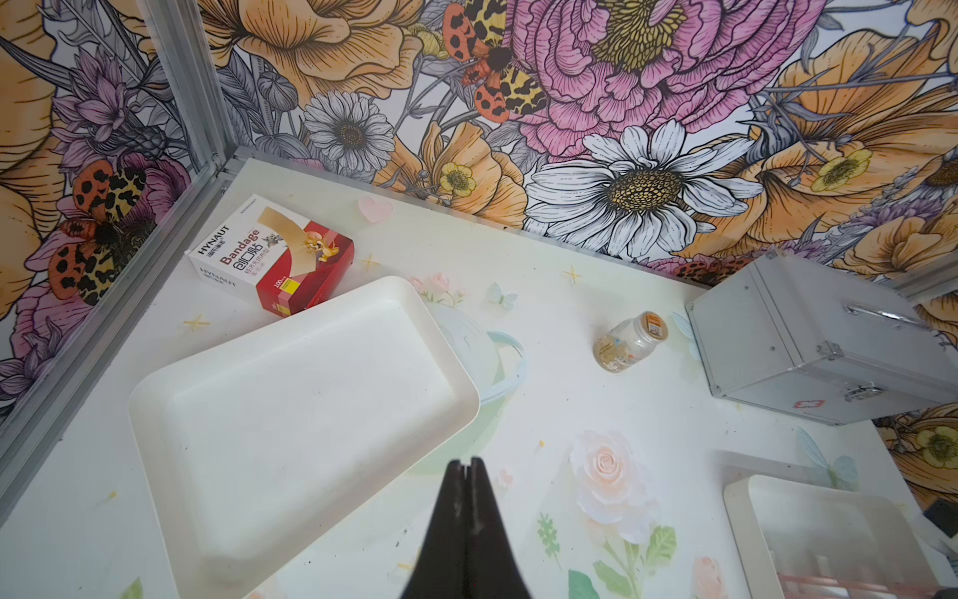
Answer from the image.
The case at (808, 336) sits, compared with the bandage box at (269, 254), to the right in the photo.
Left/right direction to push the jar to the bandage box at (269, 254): left.
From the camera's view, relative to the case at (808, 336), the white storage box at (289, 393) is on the left.
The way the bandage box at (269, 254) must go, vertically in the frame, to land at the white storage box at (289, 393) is down.
